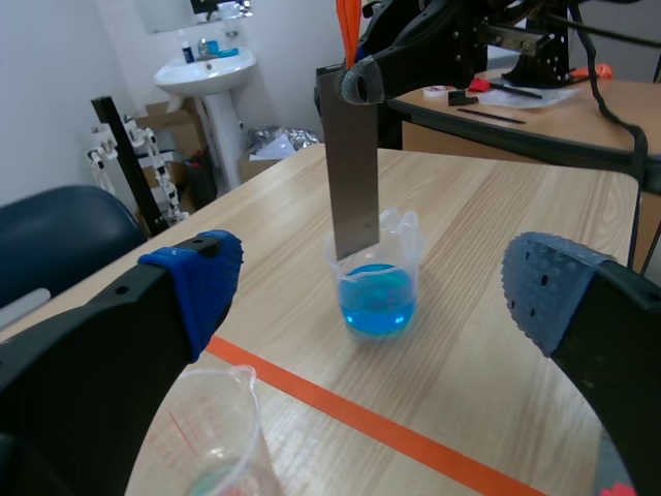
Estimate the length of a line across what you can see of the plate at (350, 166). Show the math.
True span ≈ 3.9 cm
Opposite edges: (326, 164), (377, 159)
Apparent span = √((377 − 326)² + (164 − 159)²) = 51 px
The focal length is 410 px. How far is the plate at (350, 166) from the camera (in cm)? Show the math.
Depth = focal length × true span / apparent span = 410 × 3.9 / 51 = 31.4 cm
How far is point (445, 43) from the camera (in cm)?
25.3
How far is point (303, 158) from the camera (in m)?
0.833
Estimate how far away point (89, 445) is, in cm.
7.2
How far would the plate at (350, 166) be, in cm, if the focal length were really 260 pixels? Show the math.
Depth = focal length × true span / apparent span = 260 × 3.9 / 51 = 19.9 cm
